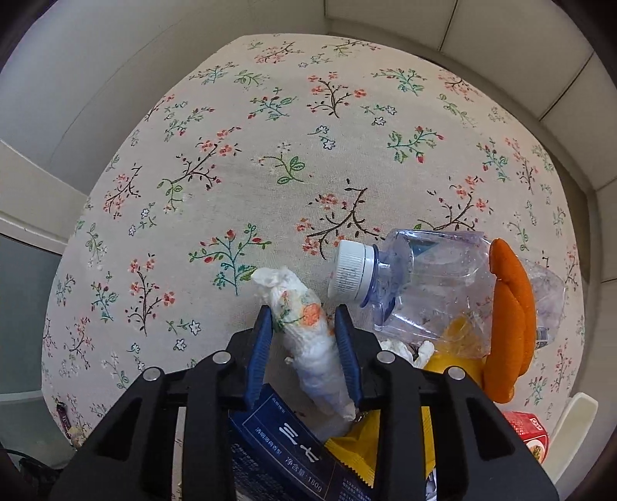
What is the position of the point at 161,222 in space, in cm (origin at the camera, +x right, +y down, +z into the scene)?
(-10.9, -2.5, 15.9)

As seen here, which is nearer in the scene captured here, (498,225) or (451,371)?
(451,371)

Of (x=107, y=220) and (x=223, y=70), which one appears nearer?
(x=107, y=220)

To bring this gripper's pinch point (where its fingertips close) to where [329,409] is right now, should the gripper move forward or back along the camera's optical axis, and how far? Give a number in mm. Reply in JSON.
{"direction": "back", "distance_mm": 20}

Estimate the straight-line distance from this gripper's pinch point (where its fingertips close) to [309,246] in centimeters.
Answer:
4.6

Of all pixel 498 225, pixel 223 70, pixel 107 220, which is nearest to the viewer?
pixel 498 225

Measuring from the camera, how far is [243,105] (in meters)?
0.174

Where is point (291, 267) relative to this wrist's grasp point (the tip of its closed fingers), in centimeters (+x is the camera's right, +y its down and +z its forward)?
(-0.8, -2.9, 1.7)

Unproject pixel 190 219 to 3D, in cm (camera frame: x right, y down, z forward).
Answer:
(-8.2, -2.6, 15.8)

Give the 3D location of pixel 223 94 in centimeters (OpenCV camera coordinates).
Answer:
(-7.7, -15.4, 18.1)

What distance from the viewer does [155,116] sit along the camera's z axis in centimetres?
18.6

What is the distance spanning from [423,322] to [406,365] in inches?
2.42

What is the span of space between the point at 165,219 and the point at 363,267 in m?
0.148

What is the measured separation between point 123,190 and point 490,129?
13.92 inches

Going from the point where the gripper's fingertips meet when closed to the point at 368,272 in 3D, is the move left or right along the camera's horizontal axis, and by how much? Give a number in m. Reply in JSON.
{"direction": "right", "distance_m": 0.028}

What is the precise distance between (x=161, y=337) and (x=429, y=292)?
0.180m

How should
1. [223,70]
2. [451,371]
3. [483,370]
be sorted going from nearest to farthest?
1. [451,371]
2. [483,370]
3. [223,70]

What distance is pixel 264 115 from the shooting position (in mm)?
168

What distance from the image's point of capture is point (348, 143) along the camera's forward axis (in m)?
0.153

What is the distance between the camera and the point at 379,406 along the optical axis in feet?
0.208

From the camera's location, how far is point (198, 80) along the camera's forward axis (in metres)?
0.193

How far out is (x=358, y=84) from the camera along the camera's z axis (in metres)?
0.162

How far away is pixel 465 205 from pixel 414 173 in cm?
4.6

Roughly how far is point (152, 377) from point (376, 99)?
0.225 metres

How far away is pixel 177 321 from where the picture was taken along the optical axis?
0.471 feet

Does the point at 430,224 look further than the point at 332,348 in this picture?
Yes

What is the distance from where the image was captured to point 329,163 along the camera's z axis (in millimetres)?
152
